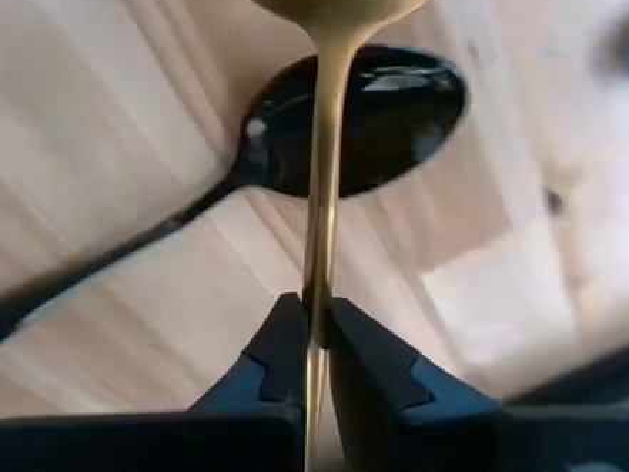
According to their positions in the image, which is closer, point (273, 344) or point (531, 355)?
point (273, 344)

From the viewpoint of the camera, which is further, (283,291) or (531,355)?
(531,355)

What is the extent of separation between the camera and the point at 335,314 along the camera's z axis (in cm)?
9.2

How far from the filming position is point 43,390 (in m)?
0.151

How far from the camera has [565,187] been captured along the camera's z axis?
0.153 m

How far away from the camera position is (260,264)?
0.469ft

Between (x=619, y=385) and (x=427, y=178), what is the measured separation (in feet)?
0.462

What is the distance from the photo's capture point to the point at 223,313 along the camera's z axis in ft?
0.493

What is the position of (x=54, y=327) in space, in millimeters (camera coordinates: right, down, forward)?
(-81, 29, 138)

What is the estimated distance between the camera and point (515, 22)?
119 mm

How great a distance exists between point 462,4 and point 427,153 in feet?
0.118

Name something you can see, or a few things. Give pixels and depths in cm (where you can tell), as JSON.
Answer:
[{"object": "black spoon", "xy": [360, 114], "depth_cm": 11.1}, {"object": "gold spoon", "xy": [320, 180]}]

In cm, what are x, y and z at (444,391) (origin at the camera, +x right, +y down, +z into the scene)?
(1.8, 2.1, 6.4)

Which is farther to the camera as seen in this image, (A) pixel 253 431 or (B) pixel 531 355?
(B) pixel 531 355

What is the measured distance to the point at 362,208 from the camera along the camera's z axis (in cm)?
14.0

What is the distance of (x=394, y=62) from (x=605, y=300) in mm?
145

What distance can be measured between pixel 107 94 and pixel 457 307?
0.135 m

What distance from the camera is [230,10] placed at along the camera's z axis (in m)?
0.102
